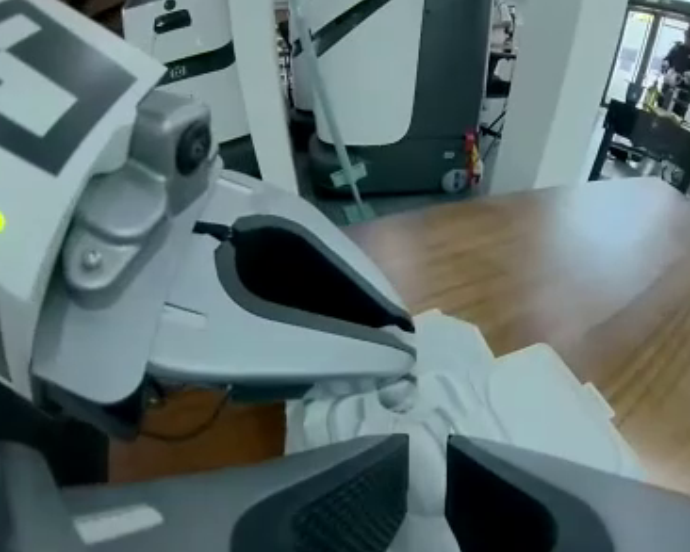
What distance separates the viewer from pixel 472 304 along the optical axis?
212 mm

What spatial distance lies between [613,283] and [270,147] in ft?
3.298

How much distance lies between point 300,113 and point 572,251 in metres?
1.688

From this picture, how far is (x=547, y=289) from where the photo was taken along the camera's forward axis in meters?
0.210

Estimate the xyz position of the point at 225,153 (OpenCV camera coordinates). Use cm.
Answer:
(-55.3, -54.2, 125.9)

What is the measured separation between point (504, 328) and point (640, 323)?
0.462 ft

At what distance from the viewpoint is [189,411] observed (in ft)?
0.629

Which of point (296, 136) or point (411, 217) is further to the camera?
point (296, 136)

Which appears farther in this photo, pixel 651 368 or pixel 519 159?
pixel 519 159

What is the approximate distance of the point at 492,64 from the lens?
1300 millimetres

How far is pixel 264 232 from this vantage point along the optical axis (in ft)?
0.413

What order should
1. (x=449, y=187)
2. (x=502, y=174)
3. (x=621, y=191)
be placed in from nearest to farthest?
1. (x=621, y=191)
2. (x=502, y=174)
3. (x=449, y=187)

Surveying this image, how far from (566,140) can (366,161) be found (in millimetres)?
755

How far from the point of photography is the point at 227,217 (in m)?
0.116

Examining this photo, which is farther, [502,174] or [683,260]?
[502,174]

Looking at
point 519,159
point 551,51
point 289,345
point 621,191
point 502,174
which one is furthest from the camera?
point 502,174

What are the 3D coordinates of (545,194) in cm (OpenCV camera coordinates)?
(28.4, -12.7, 33.8)

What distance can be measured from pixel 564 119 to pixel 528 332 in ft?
2.842

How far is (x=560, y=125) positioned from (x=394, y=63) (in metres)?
0.612

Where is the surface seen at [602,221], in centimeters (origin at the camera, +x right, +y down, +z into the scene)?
(34.1, -8.4, 28.0)

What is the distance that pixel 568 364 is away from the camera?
15.5 cm

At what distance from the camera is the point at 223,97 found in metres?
1.148

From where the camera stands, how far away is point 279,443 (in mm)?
166
